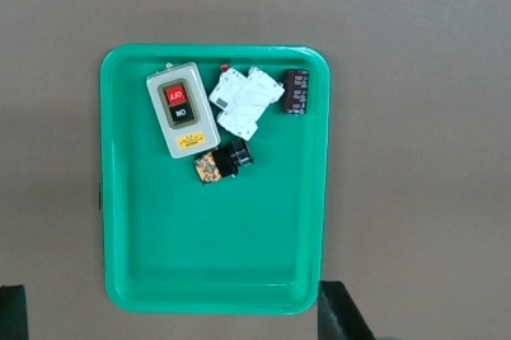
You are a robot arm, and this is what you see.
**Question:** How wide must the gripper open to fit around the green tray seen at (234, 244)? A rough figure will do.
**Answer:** 26 centimeters

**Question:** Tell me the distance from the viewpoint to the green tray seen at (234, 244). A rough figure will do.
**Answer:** 62 centimeters

